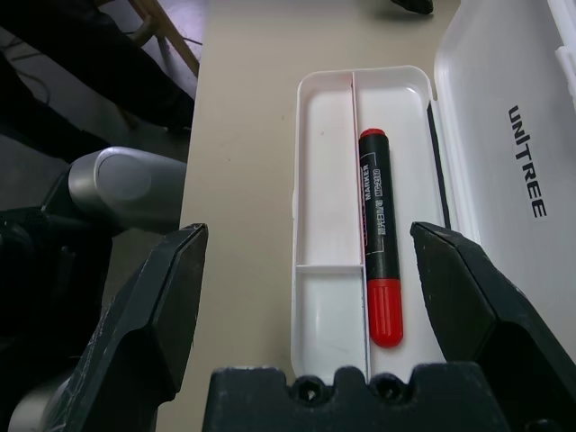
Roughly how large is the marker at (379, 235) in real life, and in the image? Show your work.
Physical size ≈ 12.6 cm
Edges: (373, 128), (387, 347)
Size in the image = sqrt((387 - 373)^2 + (347 - 128)^2) = 219 px
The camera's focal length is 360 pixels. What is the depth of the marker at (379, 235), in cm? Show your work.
Distance = focal length * physical size / size in the image = 360 * 12.6 / 219 = 20.7 cm
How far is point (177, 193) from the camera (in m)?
0.439
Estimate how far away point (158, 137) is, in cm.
128.0
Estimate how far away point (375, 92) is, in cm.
24.4
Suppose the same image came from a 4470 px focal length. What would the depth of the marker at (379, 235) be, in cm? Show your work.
Distance = focal length * physical size / size in the image = 4470 * 12.6 / 219 = 257.2 cm
